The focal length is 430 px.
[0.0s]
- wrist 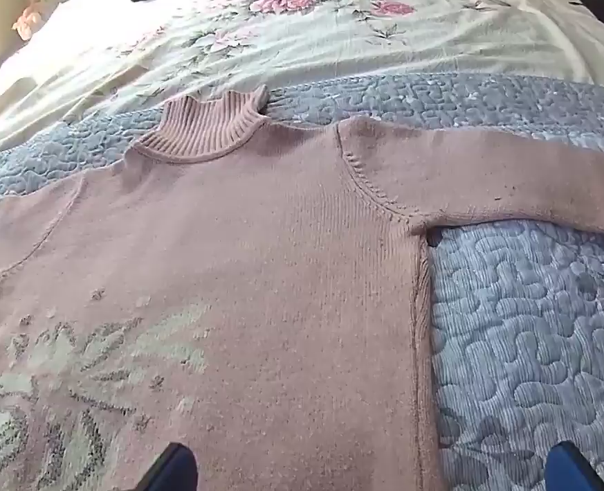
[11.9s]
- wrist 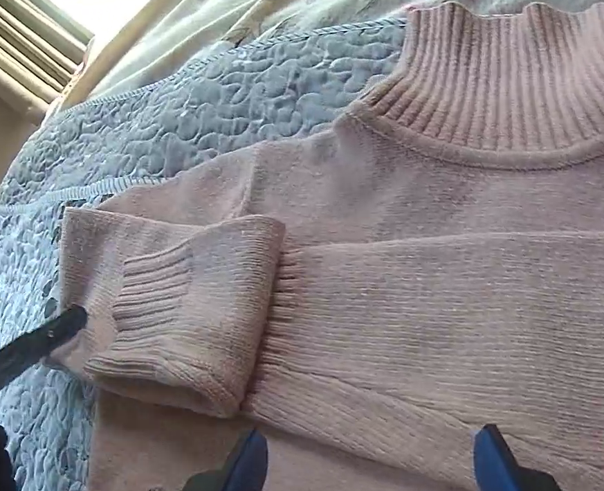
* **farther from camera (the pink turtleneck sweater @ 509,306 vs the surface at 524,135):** The surface at 524,135
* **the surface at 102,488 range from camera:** 221 mm
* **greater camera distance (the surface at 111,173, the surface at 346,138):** The surface at 111,173
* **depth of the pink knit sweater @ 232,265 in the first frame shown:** 362 mm
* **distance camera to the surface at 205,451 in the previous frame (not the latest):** 243 mm
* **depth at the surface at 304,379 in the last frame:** 196 mm
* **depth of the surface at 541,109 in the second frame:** 203 mm
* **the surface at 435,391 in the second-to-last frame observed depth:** 249 mm
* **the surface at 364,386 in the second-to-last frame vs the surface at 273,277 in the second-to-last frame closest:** The surface at 364,386 in the second-to-last frame
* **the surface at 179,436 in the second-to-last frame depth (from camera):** 254 mm
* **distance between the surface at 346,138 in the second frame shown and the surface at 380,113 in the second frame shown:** 26 mm
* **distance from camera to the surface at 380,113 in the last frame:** 233 mm
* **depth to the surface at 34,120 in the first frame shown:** 655 mm
